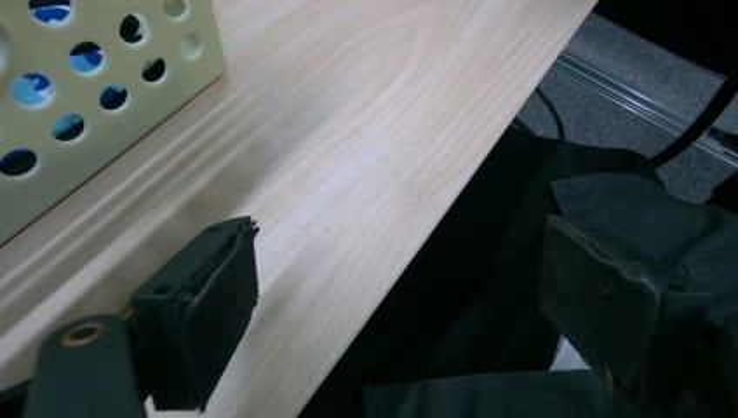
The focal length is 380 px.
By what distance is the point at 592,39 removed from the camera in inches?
58.88

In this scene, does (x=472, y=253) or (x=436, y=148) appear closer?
(x=436, y=148)

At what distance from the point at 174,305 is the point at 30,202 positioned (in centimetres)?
8.6

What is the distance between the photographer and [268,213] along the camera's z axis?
126 millimetres

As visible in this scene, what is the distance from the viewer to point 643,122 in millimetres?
1290

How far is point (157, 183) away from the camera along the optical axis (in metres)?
0.13

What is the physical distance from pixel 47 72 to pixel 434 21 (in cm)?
14.9

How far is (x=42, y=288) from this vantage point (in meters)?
0.11

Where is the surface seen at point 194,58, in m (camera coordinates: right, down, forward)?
(-0.060, -0.052, 0.129)

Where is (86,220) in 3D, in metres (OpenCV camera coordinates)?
(-0.090, 0.004, 0.119)

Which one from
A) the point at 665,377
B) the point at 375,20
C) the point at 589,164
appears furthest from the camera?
the point at 589,164

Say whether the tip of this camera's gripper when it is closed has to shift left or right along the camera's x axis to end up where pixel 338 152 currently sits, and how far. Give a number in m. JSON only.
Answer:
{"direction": "left", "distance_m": 0.021}

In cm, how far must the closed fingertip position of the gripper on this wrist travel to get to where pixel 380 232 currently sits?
1.5

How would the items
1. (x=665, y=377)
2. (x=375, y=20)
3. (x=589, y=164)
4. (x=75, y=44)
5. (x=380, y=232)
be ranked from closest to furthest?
(x=665, y=377)
(x=75, y=44)
(x=380, y=232)
(x=375, y=20)
(x=589, y=164)

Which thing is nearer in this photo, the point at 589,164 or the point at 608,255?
the point at 608,255

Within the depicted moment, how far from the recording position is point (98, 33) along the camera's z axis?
0.10 meters

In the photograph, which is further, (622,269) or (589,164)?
(589,164)

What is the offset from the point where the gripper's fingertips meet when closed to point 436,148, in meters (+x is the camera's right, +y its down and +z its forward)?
(0.016, -0.031, 0.032)

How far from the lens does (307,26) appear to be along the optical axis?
168 mm

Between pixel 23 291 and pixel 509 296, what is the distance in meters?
0.21

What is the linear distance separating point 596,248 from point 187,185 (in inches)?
4.74

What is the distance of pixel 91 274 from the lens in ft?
0.37

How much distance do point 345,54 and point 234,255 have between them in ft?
0.37

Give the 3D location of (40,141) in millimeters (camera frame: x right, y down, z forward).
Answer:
(-88, -18, 101)

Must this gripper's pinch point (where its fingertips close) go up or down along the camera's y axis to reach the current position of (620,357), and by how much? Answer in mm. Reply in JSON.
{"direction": "down", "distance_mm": 19}

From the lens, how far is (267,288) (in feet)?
0.38

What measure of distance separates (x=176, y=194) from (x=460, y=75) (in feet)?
0.40
